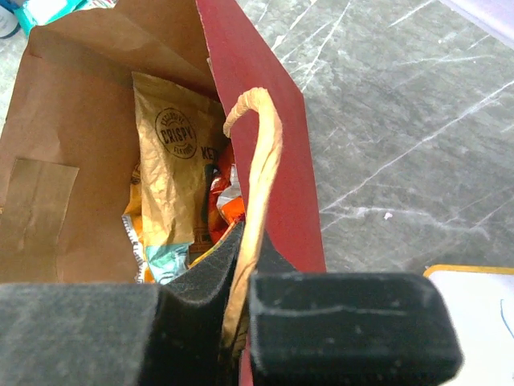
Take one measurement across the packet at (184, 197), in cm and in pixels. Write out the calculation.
Real size: about 15.0 cm
Opposite edges: (179, 86), (188, 260)
Size in the image = sqrt((188 - 179)^2 + (260 - 86)^2) = 174 px
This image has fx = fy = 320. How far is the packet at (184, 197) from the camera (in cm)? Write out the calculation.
Distance from the camera = focal length * real size / size in the image = 320 * 15.0 / 174 = 27.6 cm
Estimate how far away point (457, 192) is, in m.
0.380
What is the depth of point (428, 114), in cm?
39.2
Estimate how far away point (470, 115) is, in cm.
38.4
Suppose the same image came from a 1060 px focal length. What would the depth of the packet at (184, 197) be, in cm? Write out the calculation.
Distance from the camera = focal length * real size / size in the image = 1060 * 15.0 / 174 = 91.4 cm
